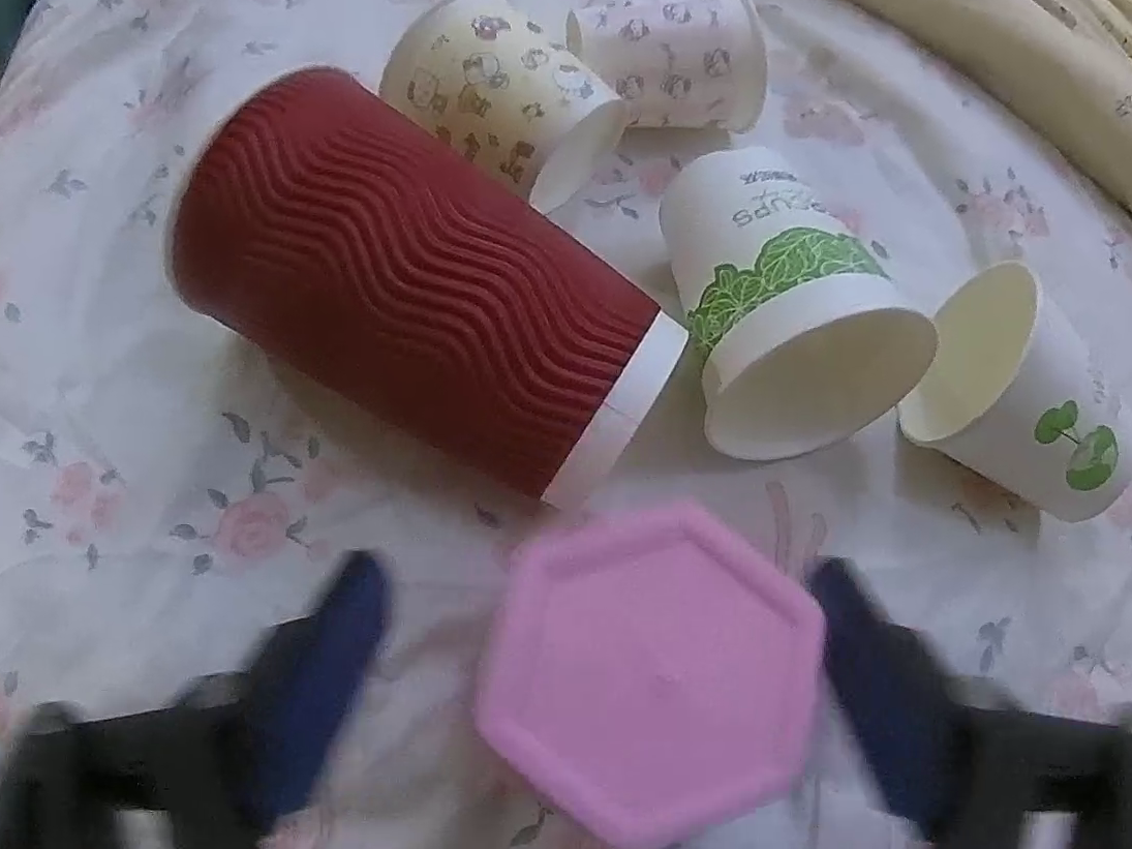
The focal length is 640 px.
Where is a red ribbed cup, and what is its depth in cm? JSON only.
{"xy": [334, 234], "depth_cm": 13.6}
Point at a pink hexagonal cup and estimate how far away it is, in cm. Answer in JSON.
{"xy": [650, 672], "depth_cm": 8.2}
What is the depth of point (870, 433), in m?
0.203
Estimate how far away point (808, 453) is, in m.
0.198
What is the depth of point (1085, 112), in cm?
25.9
